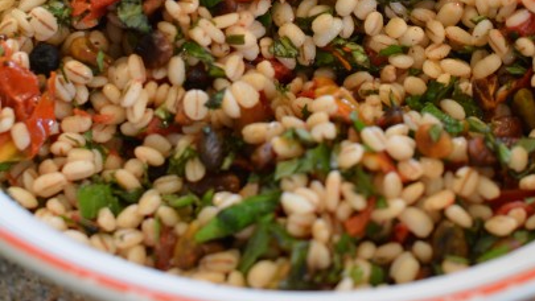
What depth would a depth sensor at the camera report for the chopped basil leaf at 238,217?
Roughly 449 mm

